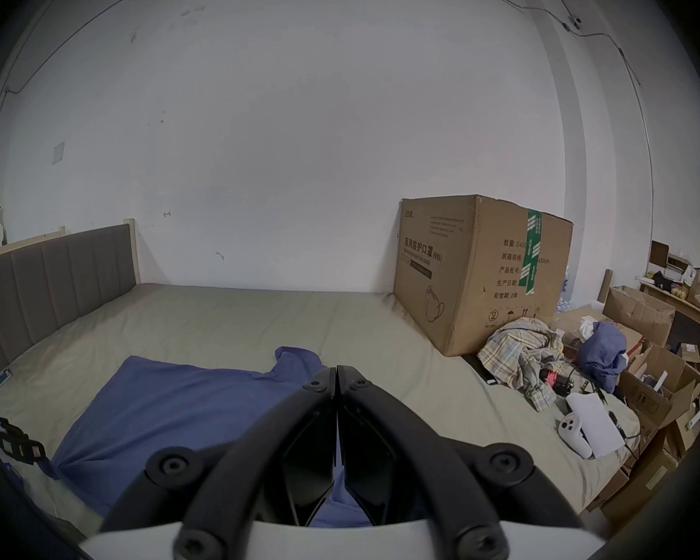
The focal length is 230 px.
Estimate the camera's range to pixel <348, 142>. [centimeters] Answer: 100.7 centimeters
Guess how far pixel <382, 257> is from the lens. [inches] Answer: 47.4 inches
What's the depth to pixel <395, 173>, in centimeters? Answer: 107.8 centimeters
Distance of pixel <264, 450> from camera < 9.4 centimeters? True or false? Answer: true
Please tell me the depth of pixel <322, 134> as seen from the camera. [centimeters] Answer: 98.0 centimeters
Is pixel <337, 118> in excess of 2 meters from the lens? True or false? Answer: false
